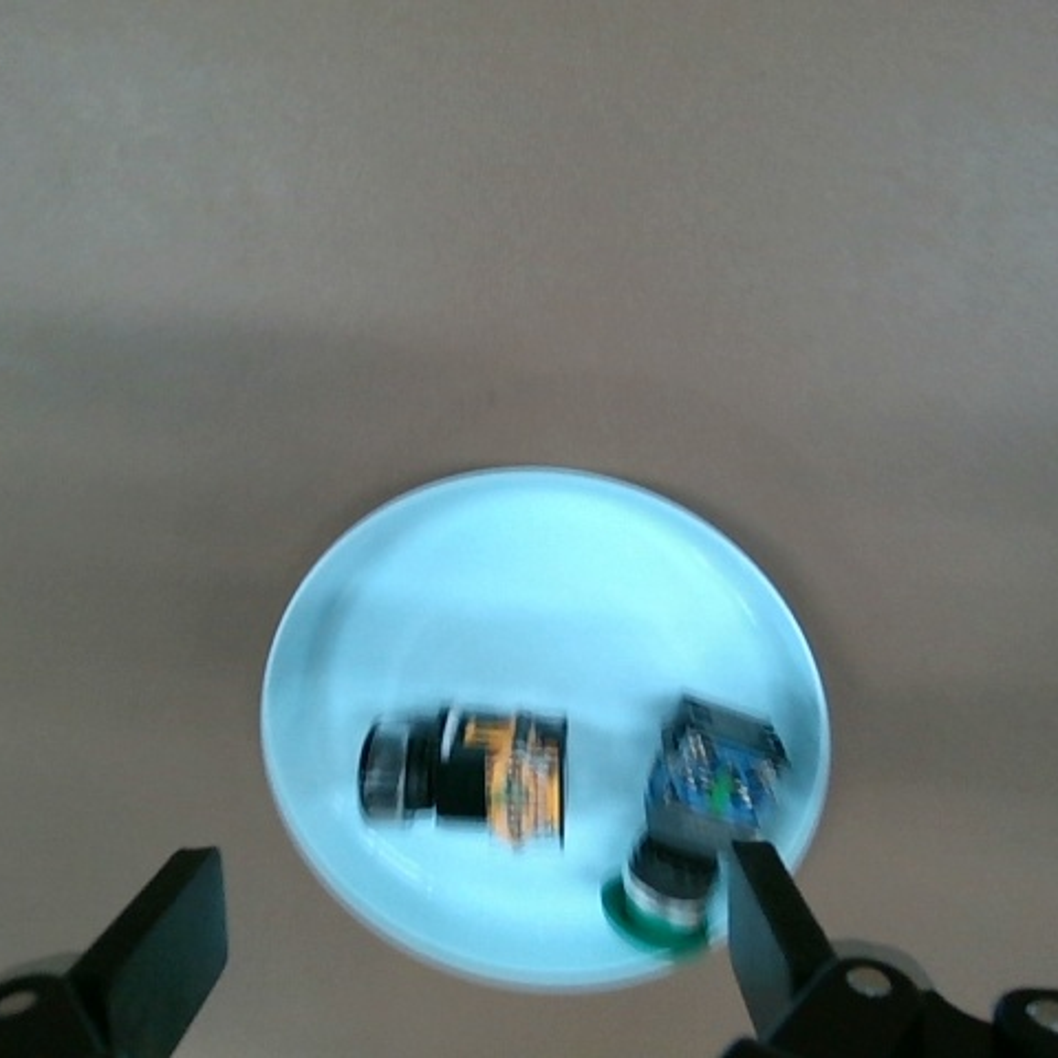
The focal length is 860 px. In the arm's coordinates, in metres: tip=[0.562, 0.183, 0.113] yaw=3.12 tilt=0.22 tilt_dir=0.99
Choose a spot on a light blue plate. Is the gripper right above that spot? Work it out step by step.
Light blue plate: at (565, 594)
Going straight down, the gripper lands at: (548, 627)
Offset right in the image ≈ 0.006 m
Offset up in the image ≈ 0.011 m
Image right, in the arm's axes = (cos(yaw), sin(yaw)) = (cos(3.12), sin(3.12)) = (-1.000, 0.022)
Image up, in the arm's axes = (-sin(yaw), cos(yaw)) = (-0.022, -1.000)
Move = offset right · image right + offset up · image up = 0.006 · (-1.000, 0.022) + 0.011 · (-0.022, -1.000) = (-0.006, -0.011) m
New position = tip + move = (0.562, 0.183) + (-0.006, -0.011) = (0.556, 0.172) m
Distance to move = √((-0.006)² + (-0.011)²) = 0.013 m
Lined up (within 0.02 m)? 0.013 < 0.02, so yes
